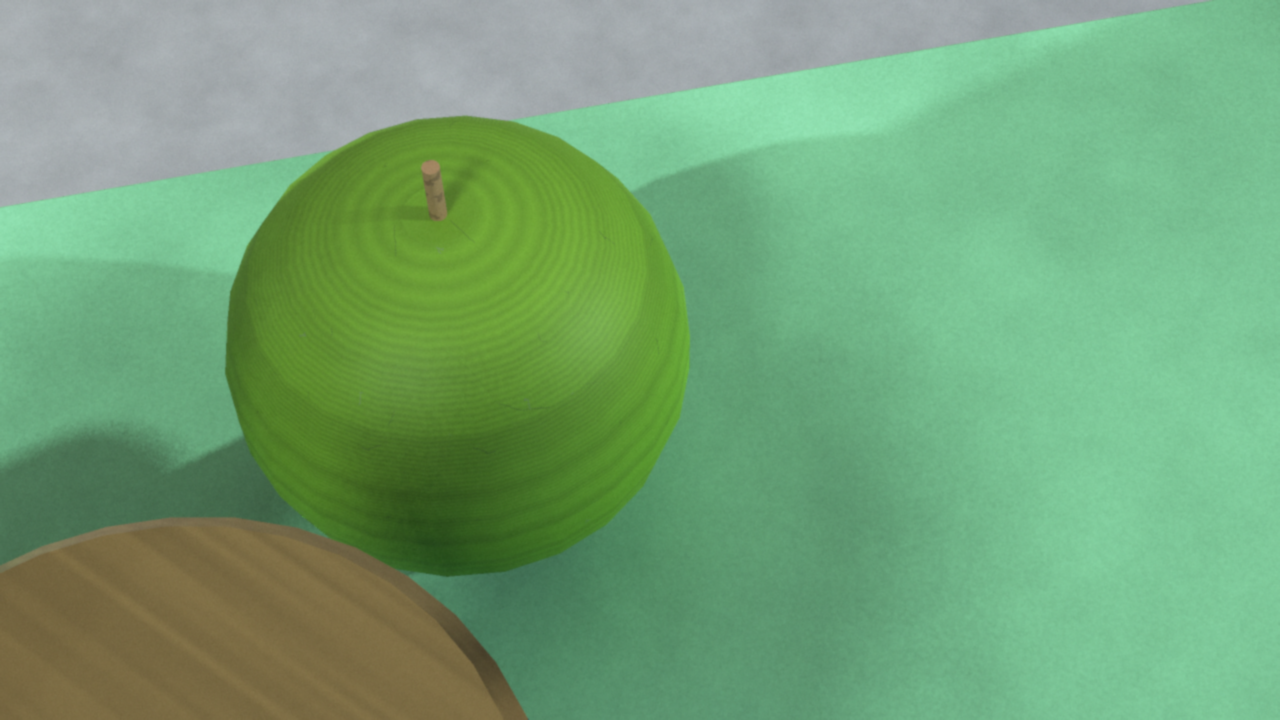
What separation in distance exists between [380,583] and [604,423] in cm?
10.7

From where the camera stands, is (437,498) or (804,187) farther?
(804,187)

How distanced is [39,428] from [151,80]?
4.185 feet

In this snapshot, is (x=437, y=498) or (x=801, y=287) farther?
(x=801, y=287)

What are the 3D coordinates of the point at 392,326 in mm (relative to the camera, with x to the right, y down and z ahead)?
(-34, -5, 253)

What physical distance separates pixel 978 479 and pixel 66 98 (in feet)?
4.407

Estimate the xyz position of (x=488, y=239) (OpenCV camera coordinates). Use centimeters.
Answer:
(-2.1, -1.7, 25.8)

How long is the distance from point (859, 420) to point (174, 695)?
0.598 feet

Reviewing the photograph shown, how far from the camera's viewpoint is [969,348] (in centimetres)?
32.4

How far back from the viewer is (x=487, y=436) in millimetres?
254

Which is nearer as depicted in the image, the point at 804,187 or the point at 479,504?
the point at 479,504

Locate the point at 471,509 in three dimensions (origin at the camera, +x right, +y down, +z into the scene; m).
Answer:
(-0.024, 0.021, 0.260)

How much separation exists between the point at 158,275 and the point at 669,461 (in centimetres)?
10.0

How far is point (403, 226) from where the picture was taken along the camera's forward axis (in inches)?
10.17

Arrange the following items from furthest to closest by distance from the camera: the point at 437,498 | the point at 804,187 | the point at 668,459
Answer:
the point at 804,187 > the point at 668,459 > the point at 437,498

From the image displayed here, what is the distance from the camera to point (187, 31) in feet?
5.131

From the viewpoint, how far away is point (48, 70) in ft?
5.057

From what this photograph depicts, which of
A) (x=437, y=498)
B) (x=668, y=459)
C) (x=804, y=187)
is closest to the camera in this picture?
(x=437, y=498)

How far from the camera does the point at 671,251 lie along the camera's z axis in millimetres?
337

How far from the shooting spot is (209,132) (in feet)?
4.926

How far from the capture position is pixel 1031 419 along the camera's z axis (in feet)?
1.036

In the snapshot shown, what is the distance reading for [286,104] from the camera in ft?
4.977

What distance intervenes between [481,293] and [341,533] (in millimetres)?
44
